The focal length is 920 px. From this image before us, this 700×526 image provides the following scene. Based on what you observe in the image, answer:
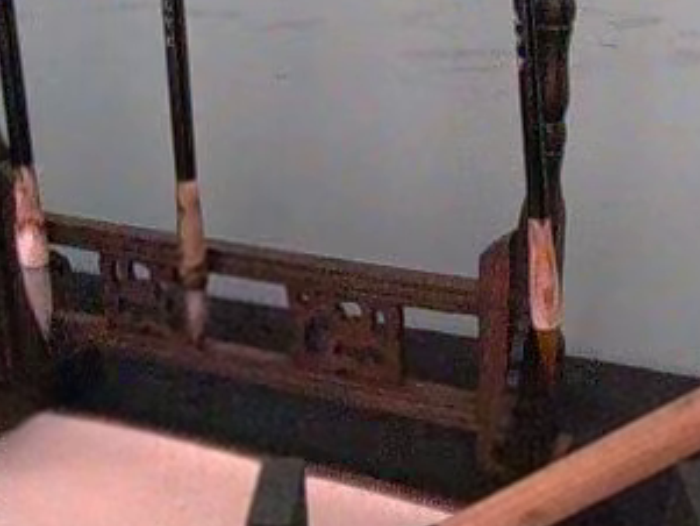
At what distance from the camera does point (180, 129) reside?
35.3 cm

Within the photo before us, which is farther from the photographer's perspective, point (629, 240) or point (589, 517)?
point (629, 240)

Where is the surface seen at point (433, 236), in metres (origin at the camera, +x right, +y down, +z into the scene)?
(0.048, -0.016, 0.519)

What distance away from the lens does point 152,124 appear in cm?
58.4

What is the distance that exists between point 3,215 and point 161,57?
0.185 metres

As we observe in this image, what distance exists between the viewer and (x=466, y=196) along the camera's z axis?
501 mm

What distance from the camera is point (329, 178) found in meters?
0.538

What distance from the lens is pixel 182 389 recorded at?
483mm

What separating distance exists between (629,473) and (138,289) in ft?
0.799

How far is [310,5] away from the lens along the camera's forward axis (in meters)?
0.503

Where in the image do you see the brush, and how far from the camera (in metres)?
(640, 443), 0.226 metres

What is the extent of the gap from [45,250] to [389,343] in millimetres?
162

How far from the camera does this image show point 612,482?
0.228 metres

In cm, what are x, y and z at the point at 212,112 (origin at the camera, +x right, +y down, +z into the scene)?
(-8.2, -9.1, 56.0)

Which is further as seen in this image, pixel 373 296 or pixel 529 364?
pixel 373 296

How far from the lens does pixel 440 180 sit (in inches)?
19.87

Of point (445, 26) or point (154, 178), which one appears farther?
point (154, 178)

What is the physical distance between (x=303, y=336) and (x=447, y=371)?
0.454 feet
